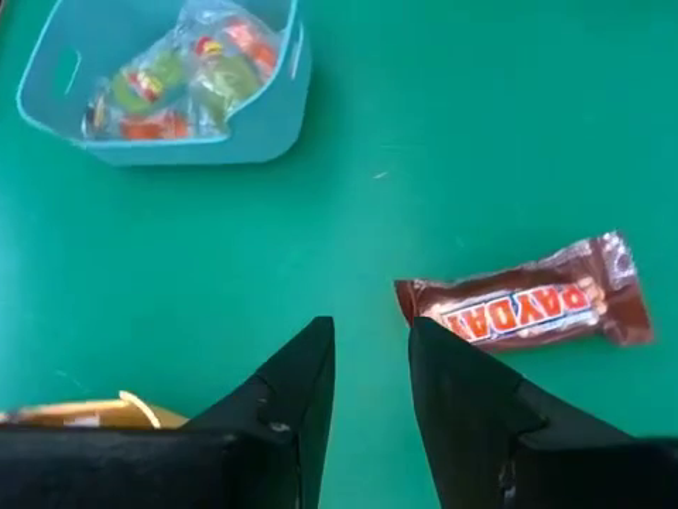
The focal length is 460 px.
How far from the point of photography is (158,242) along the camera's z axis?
0.26 metres

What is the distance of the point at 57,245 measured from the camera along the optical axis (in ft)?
0.90

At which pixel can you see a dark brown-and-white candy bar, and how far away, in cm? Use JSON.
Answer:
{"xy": [524, 306], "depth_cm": 18.4}

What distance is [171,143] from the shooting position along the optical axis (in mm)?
233

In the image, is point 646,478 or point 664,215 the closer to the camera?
point 646,478

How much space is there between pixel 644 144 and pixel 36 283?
1.096 ft

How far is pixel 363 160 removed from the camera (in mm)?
245

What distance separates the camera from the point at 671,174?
8.17 inches

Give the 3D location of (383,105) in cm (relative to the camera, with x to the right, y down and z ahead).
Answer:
(2.4, -8.2, 25.4)

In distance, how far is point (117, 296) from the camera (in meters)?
0.25

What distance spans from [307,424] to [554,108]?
0.22m

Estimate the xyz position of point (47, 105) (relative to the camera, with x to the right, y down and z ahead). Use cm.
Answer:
(-16.5, -8.4, 24.9)

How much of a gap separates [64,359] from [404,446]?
0.19 m

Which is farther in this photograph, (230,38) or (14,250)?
(14,250)

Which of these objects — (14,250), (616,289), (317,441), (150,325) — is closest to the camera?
(317,441)

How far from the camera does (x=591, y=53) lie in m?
0.24

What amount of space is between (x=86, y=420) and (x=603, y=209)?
24.5 cm

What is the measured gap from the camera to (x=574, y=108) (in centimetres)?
22.9
